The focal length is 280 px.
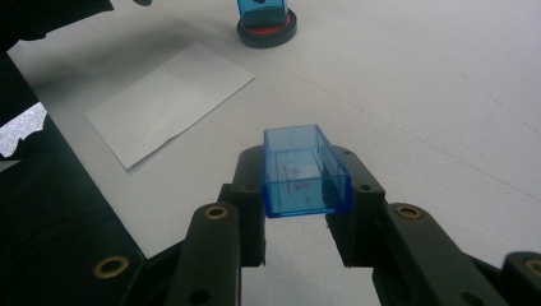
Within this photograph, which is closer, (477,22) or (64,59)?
(477,22)

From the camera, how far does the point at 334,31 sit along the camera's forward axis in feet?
1.01

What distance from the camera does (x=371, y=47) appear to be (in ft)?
0.93

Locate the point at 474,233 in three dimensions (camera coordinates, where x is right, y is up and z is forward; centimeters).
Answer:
(12.5, -5.0, 16.8)

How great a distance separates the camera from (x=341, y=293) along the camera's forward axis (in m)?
0.16

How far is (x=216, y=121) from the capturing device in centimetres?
25.3

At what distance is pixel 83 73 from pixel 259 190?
34.9cm

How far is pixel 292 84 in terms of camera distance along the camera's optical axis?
26.6cm

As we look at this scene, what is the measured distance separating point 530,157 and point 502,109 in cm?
4.6

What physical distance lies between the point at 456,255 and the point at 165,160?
0.22 meters

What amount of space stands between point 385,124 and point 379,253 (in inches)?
6.78

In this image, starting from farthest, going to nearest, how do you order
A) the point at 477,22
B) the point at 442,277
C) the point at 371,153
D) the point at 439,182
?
the point at 477,22
the point at 371,153
the point at 439,182
the point at 442,277

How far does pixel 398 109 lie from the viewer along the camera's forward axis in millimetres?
232

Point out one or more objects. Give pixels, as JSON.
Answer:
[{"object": "clear blue cap", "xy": [304, 171]}]

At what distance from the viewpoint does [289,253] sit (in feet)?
0.58

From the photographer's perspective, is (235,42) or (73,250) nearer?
(73,250)

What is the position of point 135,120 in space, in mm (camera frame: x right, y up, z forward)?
(-130, 31, 269)

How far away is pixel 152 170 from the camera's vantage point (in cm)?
23.1
